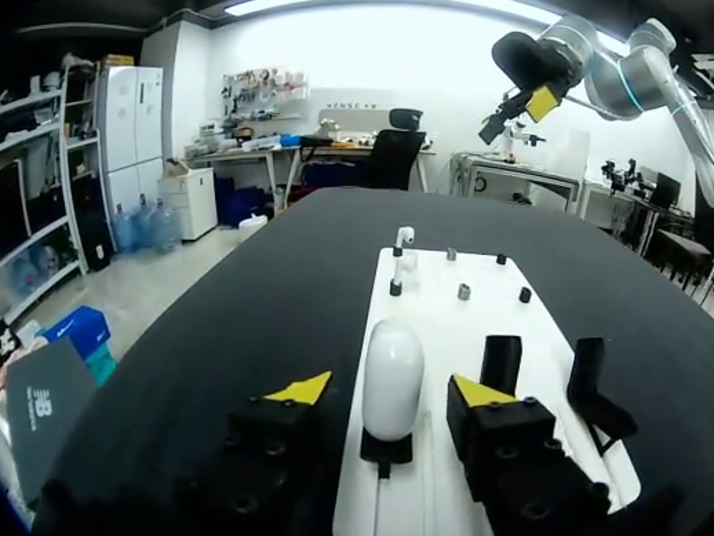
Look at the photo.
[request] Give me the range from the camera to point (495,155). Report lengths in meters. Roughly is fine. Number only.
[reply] 2.4
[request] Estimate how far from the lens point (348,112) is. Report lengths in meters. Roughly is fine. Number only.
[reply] 2.7
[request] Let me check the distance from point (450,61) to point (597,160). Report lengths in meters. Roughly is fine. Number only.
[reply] 2.1
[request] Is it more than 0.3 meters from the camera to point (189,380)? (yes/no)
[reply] No
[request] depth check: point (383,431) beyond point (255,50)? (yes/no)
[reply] No
